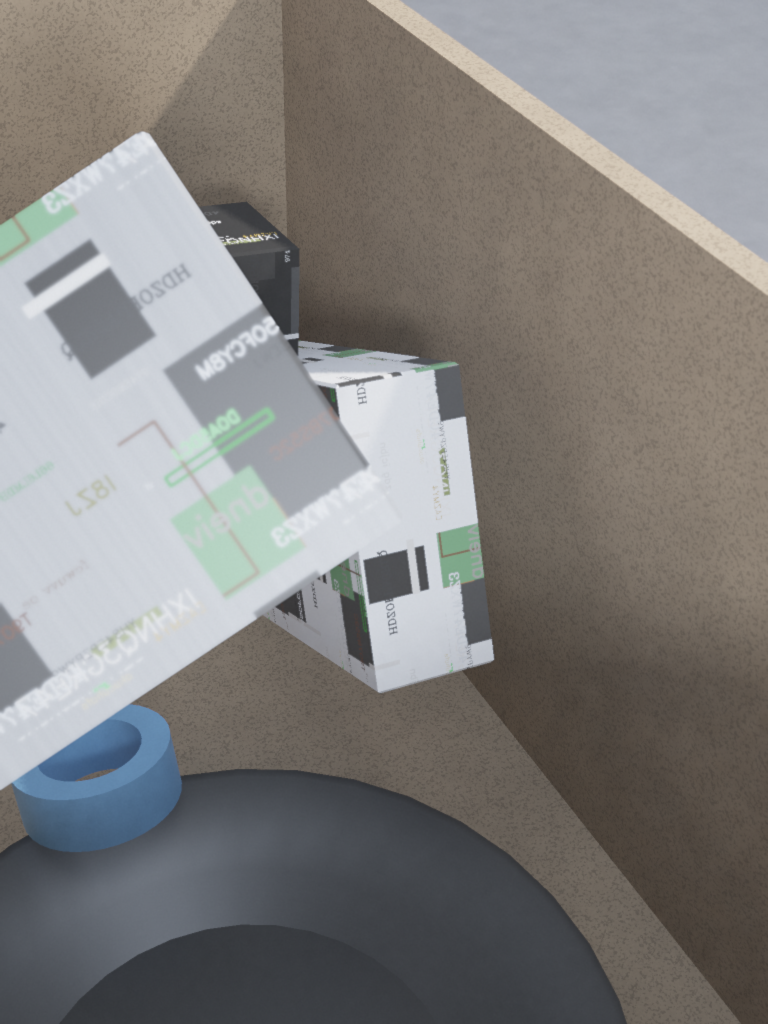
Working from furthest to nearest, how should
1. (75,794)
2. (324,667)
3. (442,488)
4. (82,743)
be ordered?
(324,667) → (82,743) → (75,794) → (442,488)

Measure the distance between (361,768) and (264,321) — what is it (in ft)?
0.991

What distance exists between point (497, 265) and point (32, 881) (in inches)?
8.94

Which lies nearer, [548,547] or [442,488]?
[442,488]

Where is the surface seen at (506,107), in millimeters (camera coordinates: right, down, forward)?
(32, -107, 380)

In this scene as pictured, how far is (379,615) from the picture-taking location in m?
0.386

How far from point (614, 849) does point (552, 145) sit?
0.221m

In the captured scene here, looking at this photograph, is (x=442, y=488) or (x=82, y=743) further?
(x=82, y=743)

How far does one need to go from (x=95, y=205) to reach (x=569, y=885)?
313 mm

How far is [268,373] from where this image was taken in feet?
0.677

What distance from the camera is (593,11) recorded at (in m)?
2.689

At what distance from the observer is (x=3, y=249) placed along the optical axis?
20.2 cm

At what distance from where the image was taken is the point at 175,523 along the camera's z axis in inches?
8.20

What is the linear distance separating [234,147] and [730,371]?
9.53 inches

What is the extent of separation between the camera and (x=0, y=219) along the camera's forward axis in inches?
18.92

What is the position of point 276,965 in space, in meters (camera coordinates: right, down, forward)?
(-0.032, 0.134, 0.424)

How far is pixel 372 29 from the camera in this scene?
433mm

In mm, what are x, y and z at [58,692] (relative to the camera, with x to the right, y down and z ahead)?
(-47, 26, 210)

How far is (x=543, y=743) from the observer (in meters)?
0.478

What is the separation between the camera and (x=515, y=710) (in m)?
0.490

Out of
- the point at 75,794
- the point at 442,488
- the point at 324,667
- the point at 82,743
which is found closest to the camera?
the point at 442,488

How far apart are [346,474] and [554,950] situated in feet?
0.816
